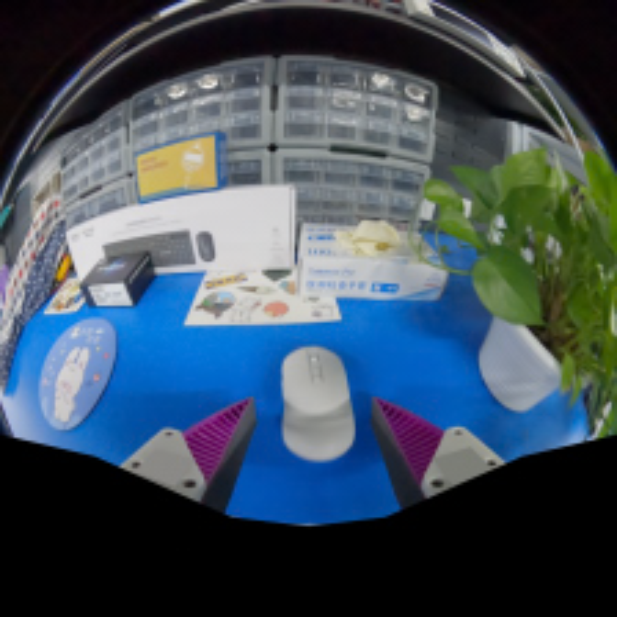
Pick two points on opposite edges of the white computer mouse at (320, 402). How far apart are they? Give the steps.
Physical span ≈ 5.4 cm
Edge pixels: (285, 405), (349, 401)
Span in pixels = √((349 - 285)² + (405 - 401)²) = 64 px
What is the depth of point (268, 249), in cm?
37.1
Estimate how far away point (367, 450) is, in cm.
18.1
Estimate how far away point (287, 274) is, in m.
0.387
